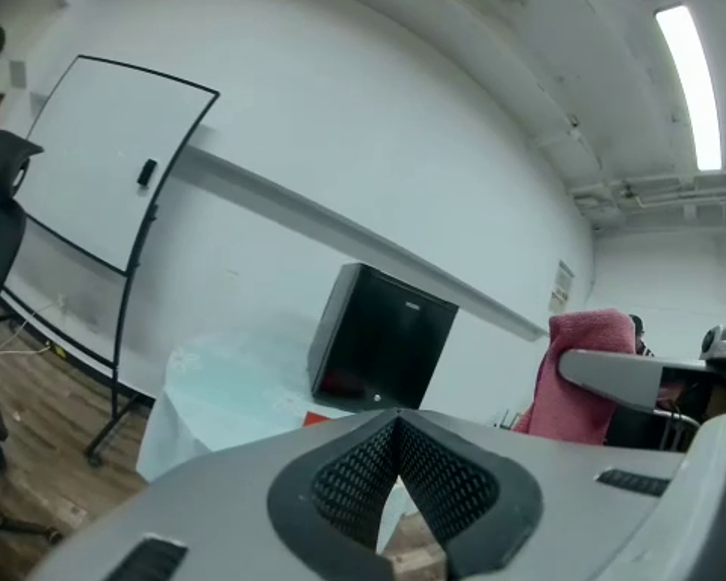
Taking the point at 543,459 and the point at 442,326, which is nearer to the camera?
the point at 543,459

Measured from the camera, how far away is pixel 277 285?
117.6cm

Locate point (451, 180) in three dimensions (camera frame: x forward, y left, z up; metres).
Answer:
(1.261, -0.531, 0.687)

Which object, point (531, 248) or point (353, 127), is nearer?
point (353, 127)

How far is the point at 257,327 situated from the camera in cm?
116.0

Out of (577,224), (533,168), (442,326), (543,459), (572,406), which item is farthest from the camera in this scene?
(577,224)

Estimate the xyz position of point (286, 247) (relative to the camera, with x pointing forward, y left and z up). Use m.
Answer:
(1.173, 0.400, 0.223)

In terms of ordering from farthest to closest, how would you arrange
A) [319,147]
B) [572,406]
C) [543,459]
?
[319,147] → [572,406] → [543,459]

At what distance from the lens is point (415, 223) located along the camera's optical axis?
3.991 ft

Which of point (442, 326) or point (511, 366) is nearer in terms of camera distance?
point (442, 326)

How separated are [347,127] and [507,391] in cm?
244.5

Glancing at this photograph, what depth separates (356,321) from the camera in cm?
67.5

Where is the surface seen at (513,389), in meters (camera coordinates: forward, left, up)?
(1.824, -1.447, -0.986)

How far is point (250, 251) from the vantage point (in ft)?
3.697

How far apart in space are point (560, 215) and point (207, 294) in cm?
283.8

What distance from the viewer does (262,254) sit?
1145mm

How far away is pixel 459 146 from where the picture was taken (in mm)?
1256

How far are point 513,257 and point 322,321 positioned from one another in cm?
145.1

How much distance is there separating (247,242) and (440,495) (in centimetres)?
126.4

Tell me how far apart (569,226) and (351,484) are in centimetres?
277.1

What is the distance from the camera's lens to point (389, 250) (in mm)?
1310

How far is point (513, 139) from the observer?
140.3 cm

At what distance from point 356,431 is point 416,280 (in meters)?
1.360
